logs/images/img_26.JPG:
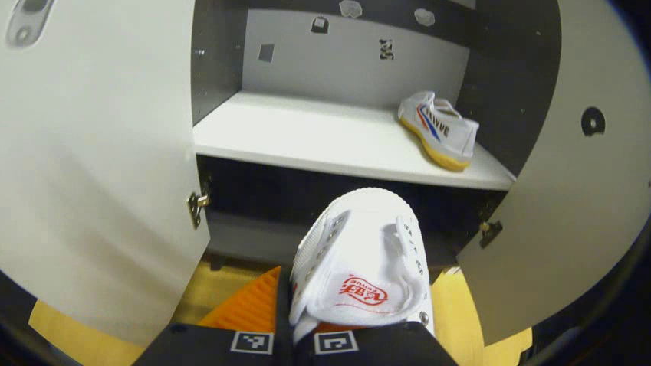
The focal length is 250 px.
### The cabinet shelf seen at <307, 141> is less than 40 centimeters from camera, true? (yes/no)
Yes.

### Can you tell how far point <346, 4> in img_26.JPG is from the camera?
Approx. 35.8 centimeters.

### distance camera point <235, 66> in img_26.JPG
Approx. 39.3 centimeters.

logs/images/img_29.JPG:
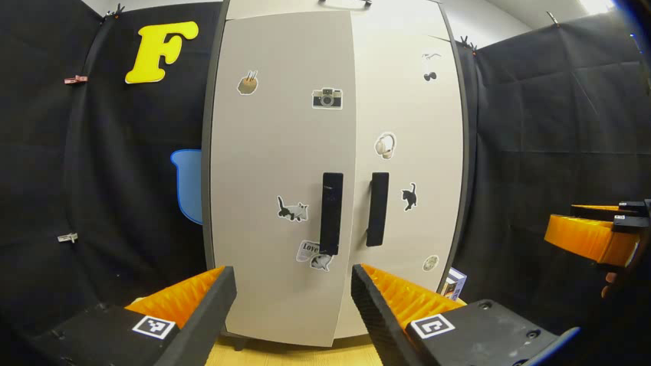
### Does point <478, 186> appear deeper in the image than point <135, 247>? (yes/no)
Yes.

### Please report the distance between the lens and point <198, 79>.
Approx. 72.3 centimeters.

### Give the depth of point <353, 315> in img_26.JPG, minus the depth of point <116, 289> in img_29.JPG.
-56.7 centimeters.

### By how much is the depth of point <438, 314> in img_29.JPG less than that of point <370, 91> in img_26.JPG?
40.6 centimeters.

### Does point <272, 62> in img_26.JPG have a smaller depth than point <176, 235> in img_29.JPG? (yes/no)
Yes.

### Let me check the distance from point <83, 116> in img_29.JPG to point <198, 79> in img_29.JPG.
Approx. 50.9 centimeters.

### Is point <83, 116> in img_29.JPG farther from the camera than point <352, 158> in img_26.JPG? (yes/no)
Yes.

